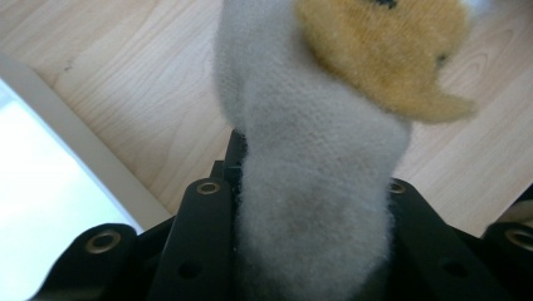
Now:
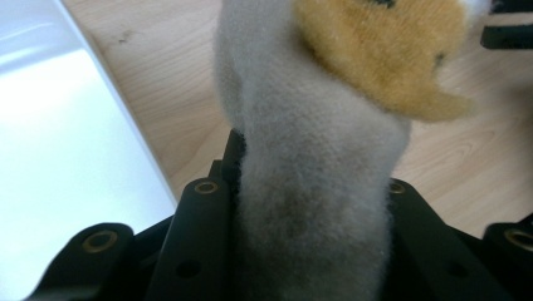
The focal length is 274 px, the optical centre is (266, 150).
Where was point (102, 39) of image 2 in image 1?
[48, 73]
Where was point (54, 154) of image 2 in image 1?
[34, 195]
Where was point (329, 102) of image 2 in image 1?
moved
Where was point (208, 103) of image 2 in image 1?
[166, 101]
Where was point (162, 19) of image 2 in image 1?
[99, 35]
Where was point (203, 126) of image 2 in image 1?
[167, 125]
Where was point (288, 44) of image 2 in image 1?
moved
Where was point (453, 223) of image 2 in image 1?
[494, 150]
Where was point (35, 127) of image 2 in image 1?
[10, 174]
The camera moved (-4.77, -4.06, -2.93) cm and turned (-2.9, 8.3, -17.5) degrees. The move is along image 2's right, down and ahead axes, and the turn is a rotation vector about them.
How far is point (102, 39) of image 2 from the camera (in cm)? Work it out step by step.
Match in image 1: (48, 73)
Lens distortion: small
With the camera's turn undone = (48, 73) rotated by (2.9, -8.3, 17.5) degrees = (12, -33)
Parallax in x = 12 - 102 = -90 px
Pixels from centre = 12 - 266 = -254 px
Depth = (focal length × move right - pixels from centre × move ahead) / parallax = (274 × (-4.77) - (-254) × (-2.93)) / (-90) = (-1306.98 - 744.22) / (-90) = -2051.2 / (-90) = 22.8 cm
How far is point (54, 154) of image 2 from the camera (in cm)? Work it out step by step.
Match in image 1: (34, 195)
Lens distortion: small
With the camera's turn undone = (34, 195) rotated by (2.9, -8.3, 17.5) degrees = (-45, 98)
Parallax in x = -45 - 54 = -99 px
Pixels from centre = -45 - 266 = -311 px
Depth = (focal length × move right - pixels from centre × move ahead) / parallax = (274 × (-4.77) - (-311) × (-2.93)) / (-99) = (-1306.98 - 911.23) / (-99) = -2218.21 / (-99) = 22.4 cm
